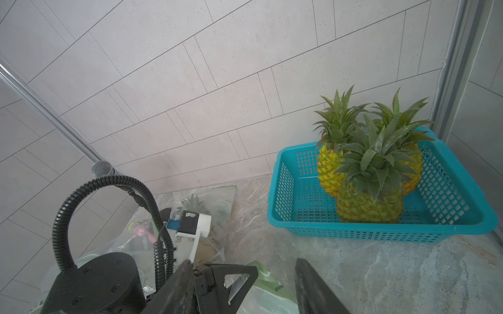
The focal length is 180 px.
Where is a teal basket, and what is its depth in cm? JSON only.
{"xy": [448, 208], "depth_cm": 33.1}
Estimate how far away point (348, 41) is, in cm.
39.2
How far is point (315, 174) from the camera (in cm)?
56.6
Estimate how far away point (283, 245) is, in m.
0.461
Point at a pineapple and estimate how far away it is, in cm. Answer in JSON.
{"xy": [339, 123], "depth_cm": 36.2}
